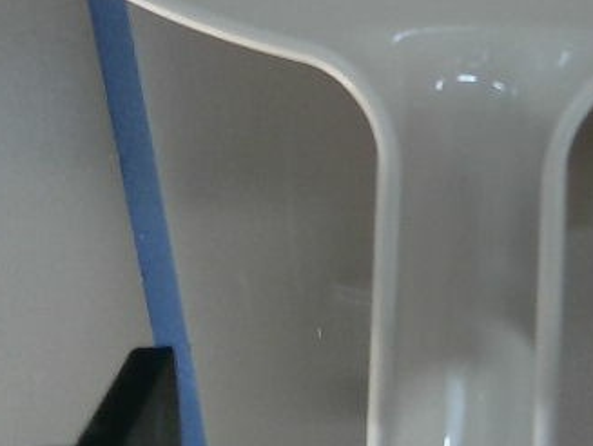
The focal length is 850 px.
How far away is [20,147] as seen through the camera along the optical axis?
228mm

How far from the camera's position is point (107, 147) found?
22.2cm

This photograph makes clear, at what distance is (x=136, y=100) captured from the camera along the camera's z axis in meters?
0.216

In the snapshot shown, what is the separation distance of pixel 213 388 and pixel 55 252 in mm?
57

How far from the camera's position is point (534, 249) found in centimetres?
16.3

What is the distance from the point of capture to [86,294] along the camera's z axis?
239mm

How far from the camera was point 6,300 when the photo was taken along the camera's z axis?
245 mm

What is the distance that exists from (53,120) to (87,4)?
1.26 inches

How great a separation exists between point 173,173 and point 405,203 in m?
0.078

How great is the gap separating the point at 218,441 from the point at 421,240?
11.0cm

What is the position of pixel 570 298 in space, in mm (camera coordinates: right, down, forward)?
(69, 19, 209)

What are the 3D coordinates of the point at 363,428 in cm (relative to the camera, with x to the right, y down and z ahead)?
(1.9, 5.6, 23.6)

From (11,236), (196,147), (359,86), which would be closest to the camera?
(359,86)

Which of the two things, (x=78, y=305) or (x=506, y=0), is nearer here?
(x=506, y=0)

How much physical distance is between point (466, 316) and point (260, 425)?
0.095 metres

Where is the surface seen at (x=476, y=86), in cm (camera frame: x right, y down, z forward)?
(3.5, -2.6, 16.0)

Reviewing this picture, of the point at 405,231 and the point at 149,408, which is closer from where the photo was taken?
the point at 149,408

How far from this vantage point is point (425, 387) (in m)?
0.170

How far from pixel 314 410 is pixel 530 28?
0.409 feet

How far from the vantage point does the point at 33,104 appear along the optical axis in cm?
22.2

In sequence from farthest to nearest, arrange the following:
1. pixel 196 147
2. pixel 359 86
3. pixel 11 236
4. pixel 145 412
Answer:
pixel 11 236
pixel 196 147
pixel 359 86
pixel 145 412

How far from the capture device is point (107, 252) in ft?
0.765

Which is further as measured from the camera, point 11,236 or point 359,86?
point 11,236
